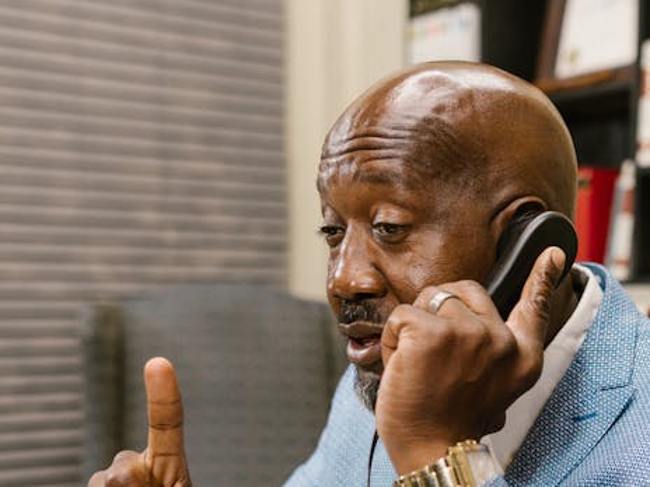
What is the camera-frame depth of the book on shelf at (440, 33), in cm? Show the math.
Opposite edges: (407, 33), (481, 33)
True size across the view ≈ 22.7 cm
Size in the image = 481 - 407 = 74 px
Focal length ≈ 1100 px
Depth = focal length * true size / size in the image = 1100 * 22.7 / 74 = 337.4 cm
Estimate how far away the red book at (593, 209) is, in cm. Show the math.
Opposite edges: (599, 167), (585, 262)
True size across the view ≈ 25.9 cm
Size in the image = sqrt((599 - 585)^2 + (262 - 167)^2) = 96 px
Depth = focal length * true size / size in the image = 1100 * 25.9 / 96 = 296.8 cm
